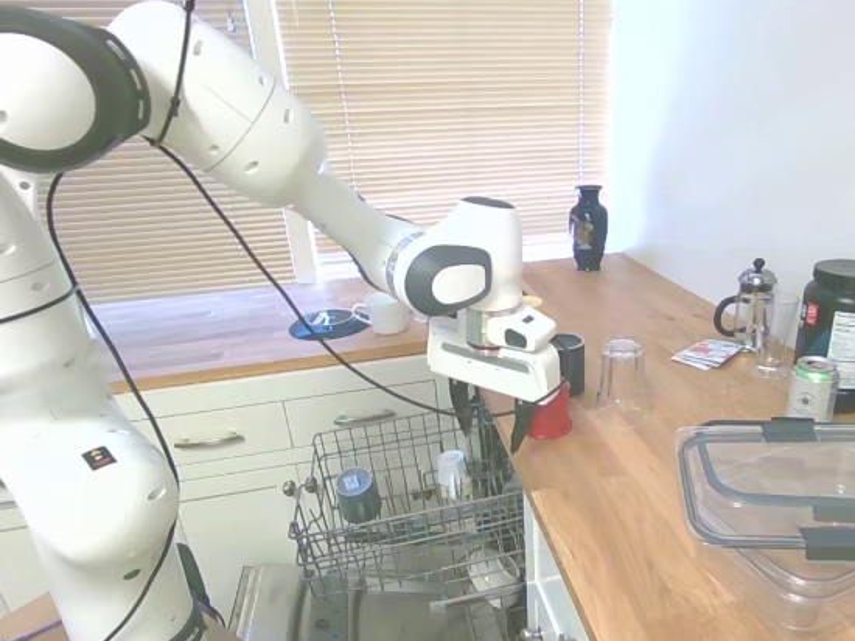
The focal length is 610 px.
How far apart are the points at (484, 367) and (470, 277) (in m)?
0.162
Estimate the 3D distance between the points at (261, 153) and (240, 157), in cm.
1.9
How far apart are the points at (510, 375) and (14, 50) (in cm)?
57.2
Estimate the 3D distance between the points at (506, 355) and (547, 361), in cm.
6.0
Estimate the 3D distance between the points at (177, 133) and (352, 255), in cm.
27.8
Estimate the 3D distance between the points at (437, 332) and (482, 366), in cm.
8.2
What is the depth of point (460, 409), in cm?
88.6
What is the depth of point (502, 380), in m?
0.813
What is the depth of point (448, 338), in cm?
83.8
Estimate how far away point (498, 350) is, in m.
0.798
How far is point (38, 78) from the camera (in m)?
0.387
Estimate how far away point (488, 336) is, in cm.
77.0
